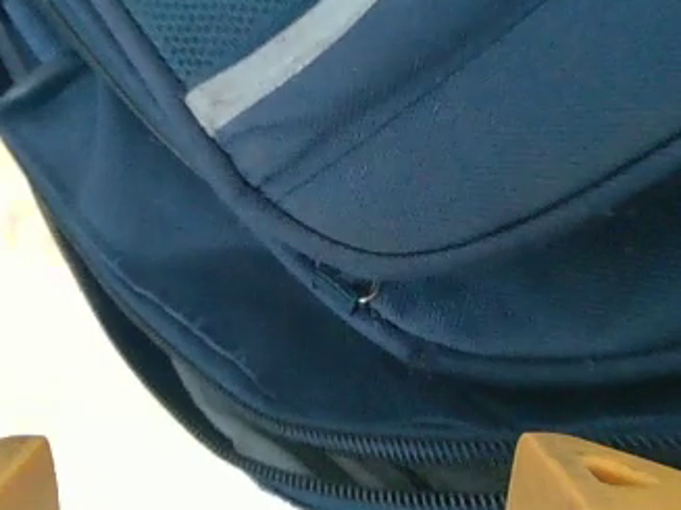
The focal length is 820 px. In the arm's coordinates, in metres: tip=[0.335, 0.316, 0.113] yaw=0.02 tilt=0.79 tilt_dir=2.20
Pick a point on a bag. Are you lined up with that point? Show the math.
Bag: pixel (452, 57)
Spot straight below the gripper: (435, 423)
Error right in the picture: about 0.010 m
Error up in the picture: about 0.058 m
Picture right, in the arm's axes = (cos(yaw), sin(yaw)) = (cos(0.02), sin(0.02)) = (1.000, 0.020)
Picture up, in the arm's axes = (-sin(yaw), cos(yaw)) = (-0.020, 1.000)
Move = error right * picture right + error up * picture up = 0.010 * (1.000, 0.020) + 0.058 * (-0.020, 1.000) = (0.009, 0.058) m
Target = tip + move = (0.335, 0.316) + (0.009, 0.058) = (0.344, 0.374) m
Length of the move = sqrt(0.009^2 + 0.058^2) = 0.059 m
Lined up (within 0.02 m)? 0.059 >= 0.02, so no
